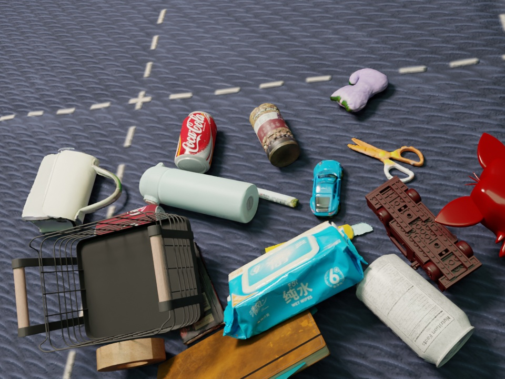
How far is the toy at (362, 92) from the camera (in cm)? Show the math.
Edge pixels: (378, 71), (342, 107)
Actual span across the line of sight ≈ 9.0 cm
Apparent span = √((378 − 342)² + (107 − 71)²) = 51 px
Focal length ≈ 480 px
Depth = focal length × actual span ÷ apparent span = 480 × 9.0 ÷ 51 = 84.7 cm
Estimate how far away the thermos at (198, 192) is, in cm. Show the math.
Edge pixels: (140, 179), (258, 204)
Actual span across the line of sight ≈ 20.3 cm
Apparent span = √((258 − 140)² + (204 − 179)²) = 121 px
Depth = focal length × actual span ÷ apparent span = 480 × 20.3 ÷ 121 = 80.5 cm
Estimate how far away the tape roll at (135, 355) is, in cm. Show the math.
Edge pixels: (96, 359), (165, 348)
Actual span across the line of sight ≈ 9.8 cm
Apparent span = √((165 − 96)² + (359 − 348)²) = 70 px
Depth = focal length × actual span ÷ apparent span = 480 × 9.8 ÷ 70 = 67.2 cm
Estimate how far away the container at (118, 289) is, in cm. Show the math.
Edge pixels: (14, 291), (197, 262)
Actual span across the line of sight ≈ 26.6 cm
Apparent span = √((197 − 14)² + (291 − 262)²) = 185 px
Depth = focal length × actual span ÷ apparent span = 480 × 26.6 ÷ 185 = 69.0 cm
